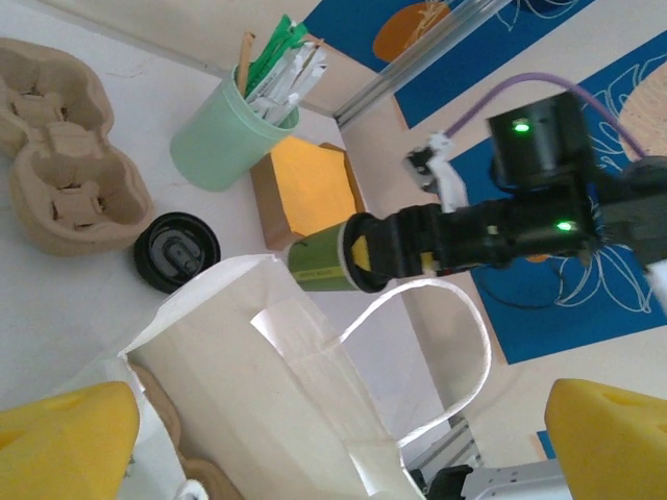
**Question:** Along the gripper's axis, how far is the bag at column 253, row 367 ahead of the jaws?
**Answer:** About 16.2 centimeters

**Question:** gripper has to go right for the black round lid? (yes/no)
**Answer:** No

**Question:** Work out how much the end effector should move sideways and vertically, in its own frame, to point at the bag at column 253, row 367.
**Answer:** Left 6.1 centimeters, then down 13.5 centimeters

